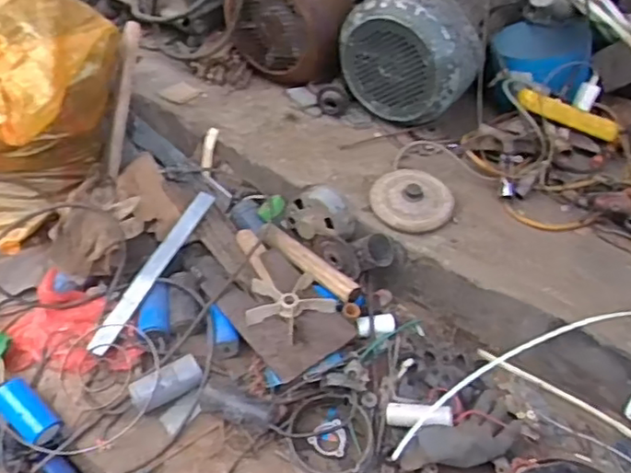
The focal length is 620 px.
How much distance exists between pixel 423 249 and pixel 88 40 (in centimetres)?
63.9

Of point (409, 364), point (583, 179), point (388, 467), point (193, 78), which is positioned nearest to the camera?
point (388, 467)

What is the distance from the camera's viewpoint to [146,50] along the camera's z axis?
1.379 meters

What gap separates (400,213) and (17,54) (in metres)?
0.649

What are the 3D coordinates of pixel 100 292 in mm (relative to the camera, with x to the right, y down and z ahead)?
(-374, 97, 1097)

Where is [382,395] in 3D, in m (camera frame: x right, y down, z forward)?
(0.106, 0.249, 0.967)

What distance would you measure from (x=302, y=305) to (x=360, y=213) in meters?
0.210

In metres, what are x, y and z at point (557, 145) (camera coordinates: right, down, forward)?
(0.444, -0.166, 1.116)

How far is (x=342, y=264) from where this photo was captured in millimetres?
1061

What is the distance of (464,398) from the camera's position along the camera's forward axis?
38.11 inches

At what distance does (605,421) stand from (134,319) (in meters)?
0.762

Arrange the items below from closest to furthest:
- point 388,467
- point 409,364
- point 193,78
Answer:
point 388,467, point 409,364, point 193,78

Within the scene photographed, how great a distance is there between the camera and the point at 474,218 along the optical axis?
110.7 cm

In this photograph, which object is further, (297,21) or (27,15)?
(297,21)

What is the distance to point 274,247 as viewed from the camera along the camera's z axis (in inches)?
43.97

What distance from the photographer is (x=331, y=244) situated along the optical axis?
3.505 ft

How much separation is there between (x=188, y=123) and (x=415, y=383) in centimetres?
67.9

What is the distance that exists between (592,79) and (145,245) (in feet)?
2.984

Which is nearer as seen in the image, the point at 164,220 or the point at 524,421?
the point at 524,421

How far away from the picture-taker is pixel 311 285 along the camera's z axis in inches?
41.80

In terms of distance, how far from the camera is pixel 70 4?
103.5 centimetres

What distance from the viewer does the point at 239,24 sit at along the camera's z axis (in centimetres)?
133.3
